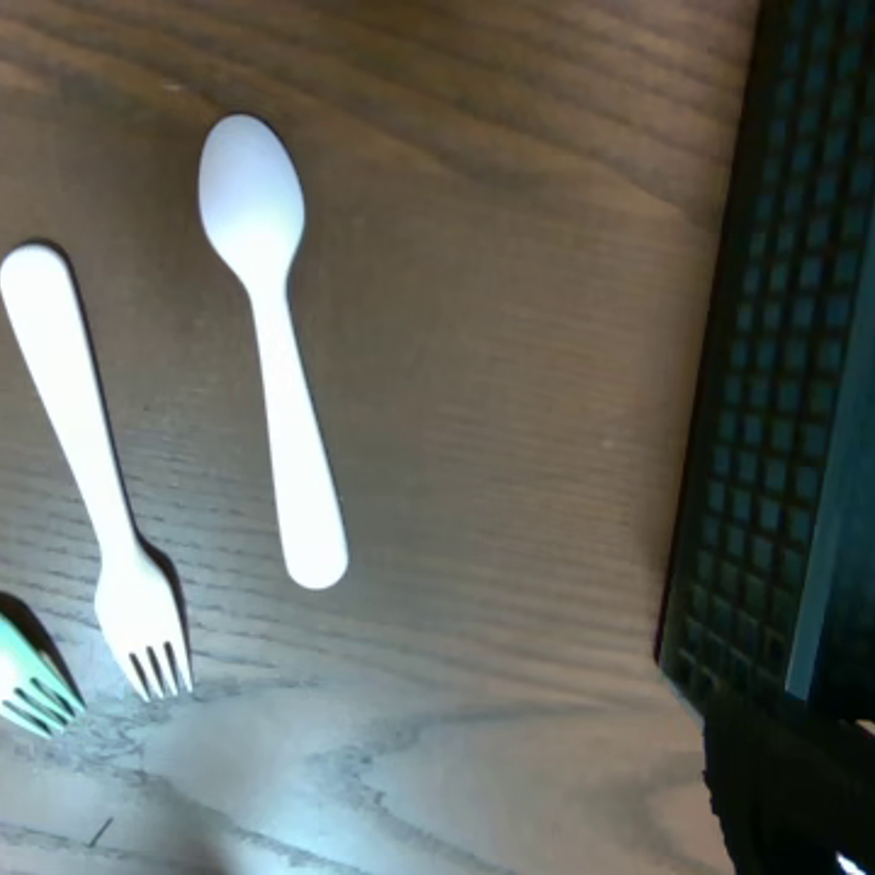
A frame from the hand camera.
Is it false that the white spoon at column 251, row 190 sits left of the photo's centre?
no
Reading the image line by line, starting at the top like a page of text, which of the white fork at column 137, row 606 or the white spoon at column 251, row 190 comes earlier?
the white spoon
